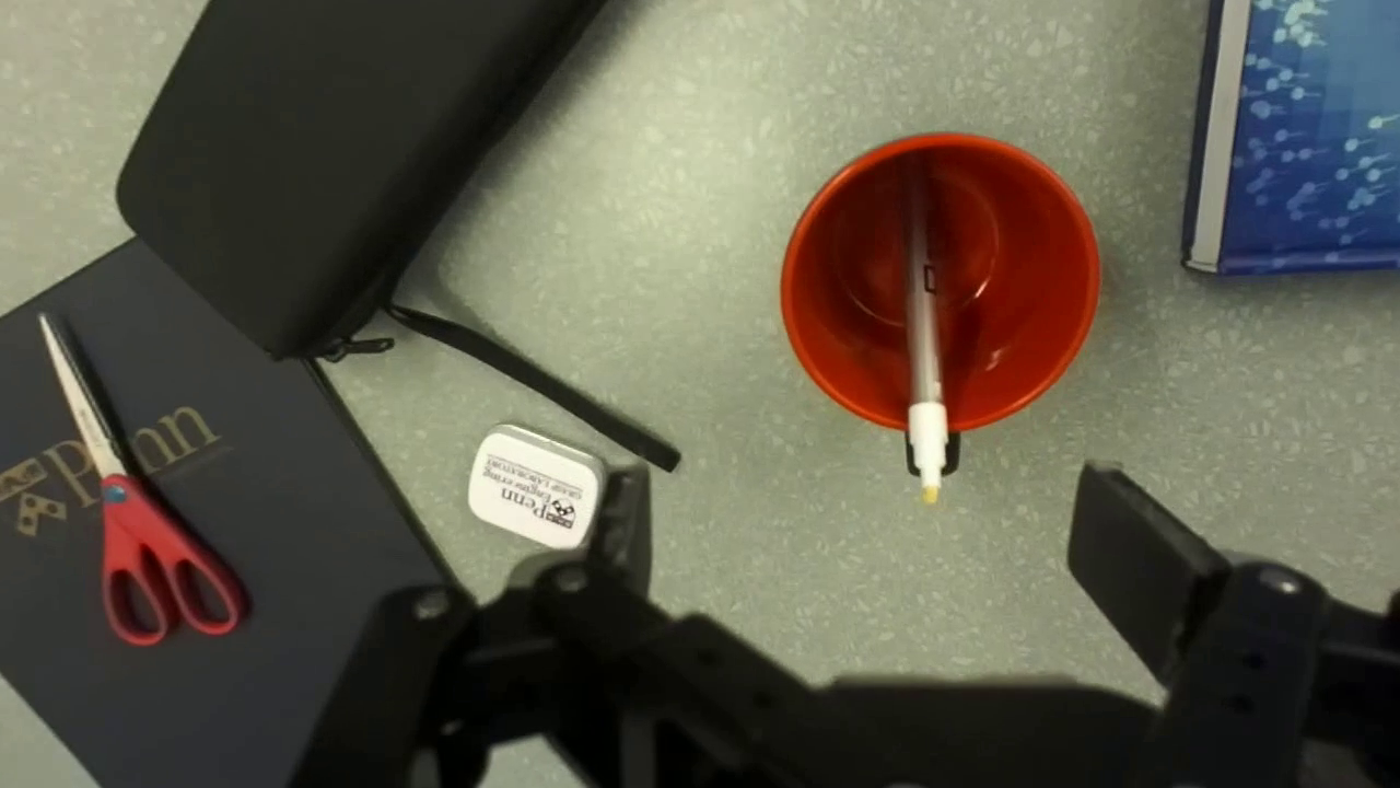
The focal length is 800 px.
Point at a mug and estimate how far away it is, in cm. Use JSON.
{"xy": [1028, 264], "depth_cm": 26.9}
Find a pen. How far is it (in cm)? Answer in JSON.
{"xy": [924, 338], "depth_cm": 24.8}
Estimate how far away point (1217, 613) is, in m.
0.10
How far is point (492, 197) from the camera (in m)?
0.33
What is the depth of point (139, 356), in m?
0.38
